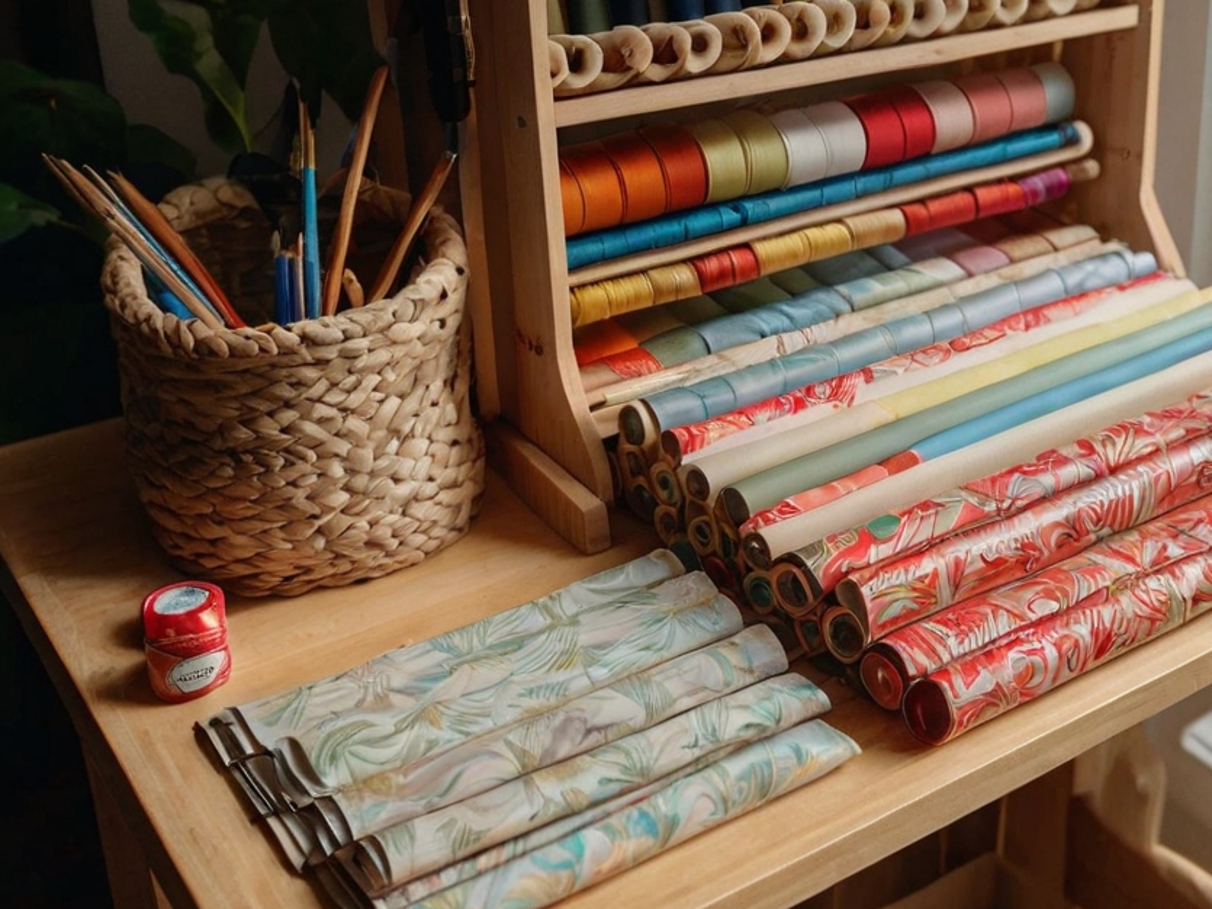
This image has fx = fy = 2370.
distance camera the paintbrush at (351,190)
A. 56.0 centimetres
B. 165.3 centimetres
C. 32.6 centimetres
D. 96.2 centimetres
B. 165.3 centimetres
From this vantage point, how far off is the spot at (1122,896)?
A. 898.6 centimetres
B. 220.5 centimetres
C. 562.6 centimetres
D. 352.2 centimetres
B. 220.5 centimetres
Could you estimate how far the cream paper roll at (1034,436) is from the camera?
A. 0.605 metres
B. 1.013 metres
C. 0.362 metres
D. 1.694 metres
D. 1.694 metres
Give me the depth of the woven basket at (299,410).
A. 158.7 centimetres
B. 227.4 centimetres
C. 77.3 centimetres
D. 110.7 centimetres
A. 158.7 centimetres
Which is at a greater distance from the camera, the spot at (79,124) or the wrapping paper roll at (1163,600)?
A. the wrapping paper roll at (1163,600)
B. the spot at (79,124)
B. the spot at (79,124)
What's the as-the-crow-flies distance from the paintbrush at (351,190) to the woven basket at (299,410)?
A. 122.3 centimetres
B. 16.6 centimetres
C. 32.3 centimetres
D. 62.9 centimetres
B. 16.6 centimetres
